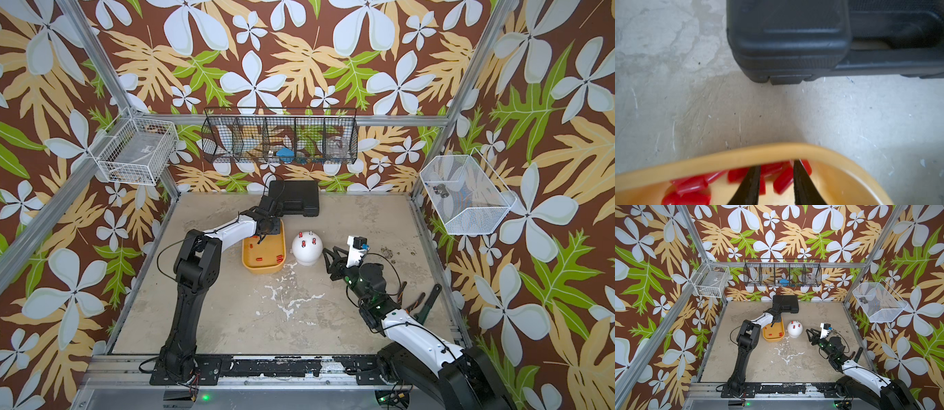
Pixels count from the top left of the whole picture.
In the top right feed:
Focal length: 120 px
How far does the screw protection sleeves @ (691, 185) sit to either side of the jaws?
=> left: 70 mm
